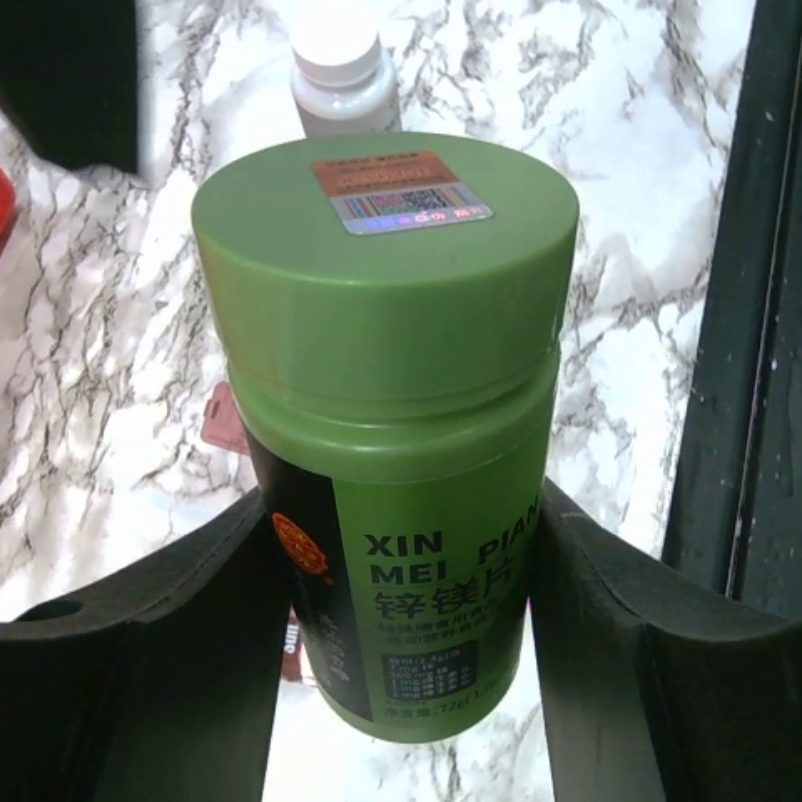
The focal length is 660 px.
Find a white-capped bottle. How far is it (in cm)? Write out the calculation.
Position in the image: (345, 87)
Edge pixels: (293, 71), (393, 64)
Size in pixels = sqrt((393 - 293)^2 + (71 - 64)^2) = 100 px
Physical size: about 4.6 cm
Depth = focal length * physical size / size in pixels = 660 * 4.6 / 100 = 30.4 cm
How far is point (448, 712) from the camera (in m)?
0.126
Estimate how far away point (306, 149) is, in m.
0.097
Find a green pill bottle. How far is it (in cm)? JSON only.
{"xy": [386, 271], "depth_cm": 6.8}
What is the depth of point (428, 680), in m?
0.117
